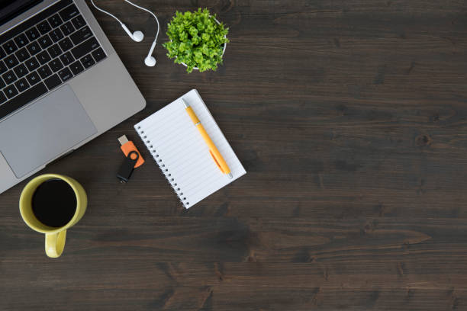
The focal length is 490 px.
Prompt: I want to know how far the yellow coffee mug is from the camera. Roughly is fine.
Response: 69 cm

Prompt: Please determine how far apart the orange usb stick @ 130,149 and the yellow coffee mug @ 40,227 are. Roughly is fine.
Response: 17 cm

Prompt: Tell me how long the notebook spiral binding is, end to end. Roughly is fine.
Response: 14 cm

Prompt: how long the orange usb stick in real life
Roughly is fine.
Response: 5 cm

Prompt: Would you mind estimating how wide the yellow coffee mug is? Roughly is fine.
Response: 9 cm

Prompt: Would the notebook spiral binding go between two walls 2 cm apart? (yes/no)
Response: Yes

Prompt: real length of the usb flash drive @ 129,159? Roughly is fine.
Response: 7 cm

